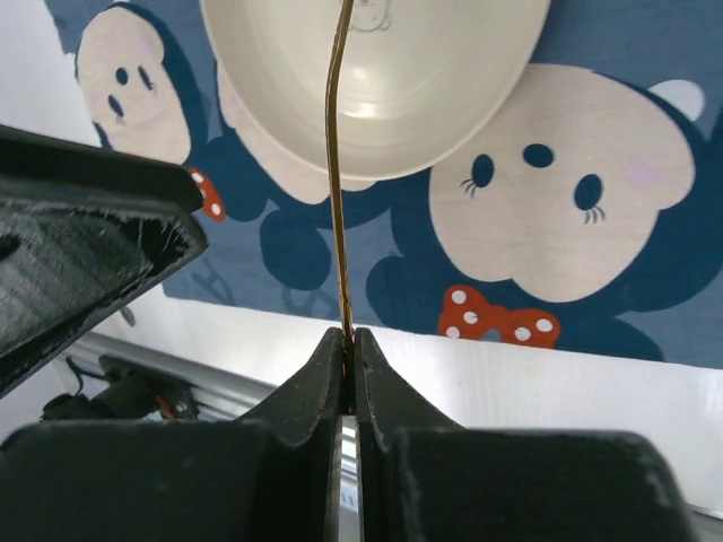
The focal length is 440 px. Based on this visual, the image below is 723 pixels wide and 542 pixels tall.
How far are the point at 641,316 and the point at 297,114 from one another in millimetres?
236

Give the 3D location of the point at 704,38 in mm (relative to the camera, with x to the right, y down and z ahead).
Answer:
(141, -97, 180)

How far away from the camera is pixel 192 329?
495 mm

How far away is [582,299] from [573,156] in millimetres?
83

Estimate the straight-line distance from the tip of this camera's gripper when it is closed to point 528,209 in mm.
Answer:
150

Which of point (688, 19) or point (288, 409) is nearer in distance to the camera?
point (288, 409)

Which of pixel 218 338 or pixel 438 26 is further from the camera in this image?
pixel 218 338

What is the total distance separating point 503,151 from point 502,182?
0.056ft

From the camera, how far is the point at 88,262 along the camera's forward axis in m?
0.093

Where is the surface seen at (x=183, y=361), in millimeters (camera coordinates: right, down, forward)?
(-219, 107, 544)

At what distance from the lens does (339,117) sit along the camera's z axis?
275 mm

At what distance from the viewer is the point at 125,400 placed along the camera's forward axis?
0.575 metres

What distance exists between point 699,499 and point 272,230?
346 mm

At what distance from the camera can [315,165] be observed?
10.72 inches

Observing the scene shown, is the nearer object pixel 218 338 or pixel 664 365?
pixel 664 365

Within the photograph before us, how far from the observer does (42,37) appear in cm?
39.2

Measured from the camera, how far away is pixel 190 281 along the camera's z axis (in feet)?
1.483

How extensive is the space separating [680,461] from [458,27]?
288mm

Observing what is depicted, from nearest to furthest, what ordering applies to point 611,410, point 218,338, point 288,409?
point 288,409
point 611,410
point 218,338

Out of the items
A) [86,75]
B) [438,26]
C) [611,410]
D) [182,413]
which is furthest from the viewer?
[182,413]

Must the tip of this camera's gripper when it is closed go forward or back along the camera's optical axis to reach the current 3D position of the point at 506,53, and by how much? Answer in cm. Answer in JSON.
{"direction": "forward", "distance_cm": 5.5}

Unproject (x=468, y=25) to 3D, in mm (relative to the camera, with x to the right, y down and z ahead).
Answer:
(53, -123, 216)

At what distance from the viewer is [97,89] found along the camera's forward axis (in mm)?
388

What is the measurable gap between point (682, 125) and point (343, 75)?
17.6cm

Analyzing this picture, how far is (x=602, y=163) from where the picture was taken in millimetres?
219

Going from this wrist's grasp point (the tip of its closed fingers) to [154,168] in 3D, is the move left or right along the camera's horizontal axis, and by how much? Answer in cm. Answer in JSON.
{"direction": "left", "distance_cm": 5.3}

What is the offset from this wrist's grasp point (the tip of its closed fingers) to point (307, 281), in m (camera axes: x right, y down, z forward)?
(-0.040, -0.015, 0.215)
